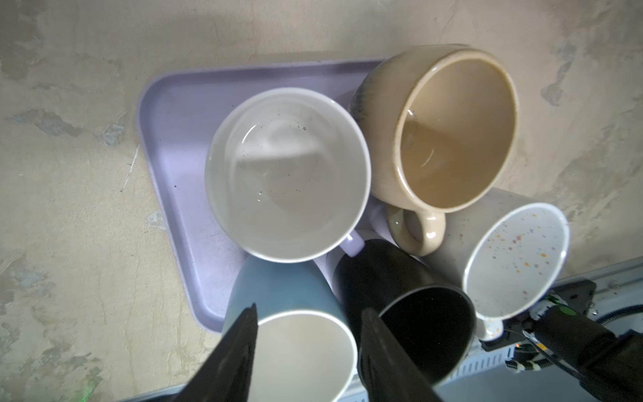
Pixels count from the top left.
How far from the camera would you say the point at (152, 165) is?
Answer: 6.8 in.
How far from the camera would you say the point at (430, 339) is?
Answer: 6.8 in.
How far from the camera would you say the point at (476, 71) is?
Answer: 5.1 in.
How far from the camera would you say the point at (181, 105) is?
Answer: 6.8 in.
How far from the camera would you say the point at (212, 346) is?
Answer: 9.4 in.
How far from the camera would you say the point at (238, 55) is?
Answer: 6.8 in.
